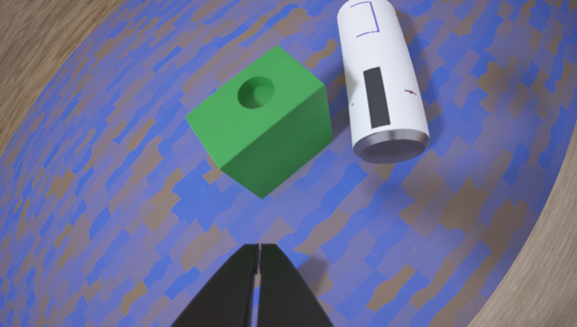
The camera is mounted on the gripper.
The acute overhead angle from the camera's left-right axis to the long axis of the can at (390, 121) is 90°.
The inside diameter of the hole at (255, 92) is 0.02 m.
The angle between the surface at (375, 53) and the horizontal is 10°.
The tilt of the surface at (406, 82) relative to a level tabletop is 29°.
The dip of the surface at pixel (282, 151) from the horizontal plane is 90°.
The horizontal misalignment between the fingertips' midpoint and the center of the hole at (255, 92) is 0.08 m.
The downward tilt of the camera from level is 68°.
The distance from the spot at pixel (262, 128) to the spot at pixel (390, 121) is 0.07 m.
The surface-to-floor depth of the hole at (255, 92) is 0.01 m.
